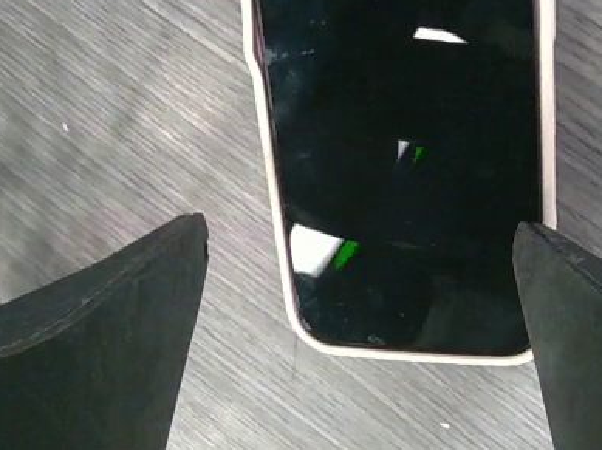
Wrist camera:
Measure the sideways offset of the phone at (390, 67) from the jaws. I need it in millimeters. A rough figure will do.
8mm to the right, approximately.
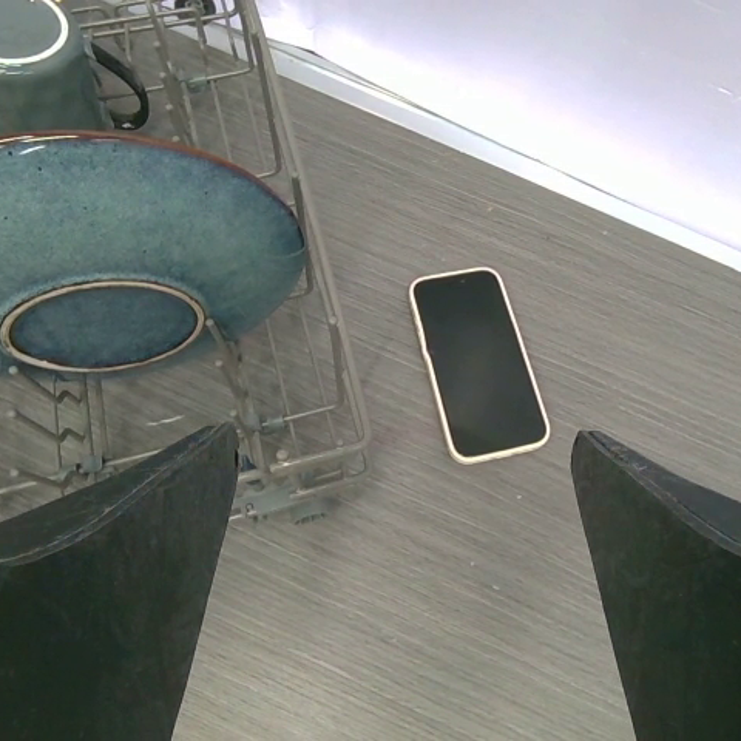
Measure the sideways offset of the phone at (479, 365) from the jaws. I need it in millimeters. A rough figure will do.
52mm to the right, approximately.
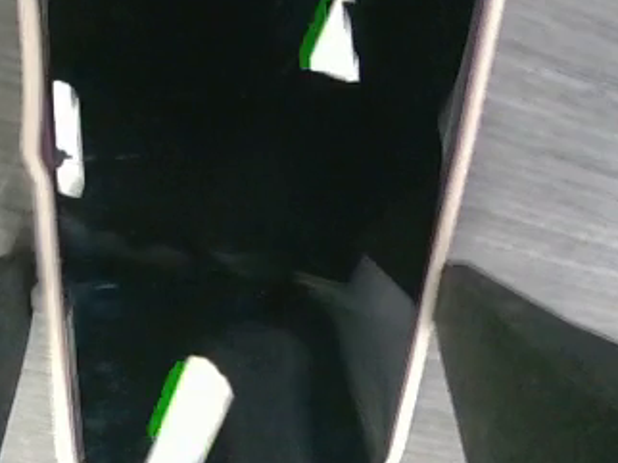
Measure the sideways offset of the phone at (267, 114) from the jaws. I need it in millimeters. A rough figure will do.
7mm to the right, approximately.
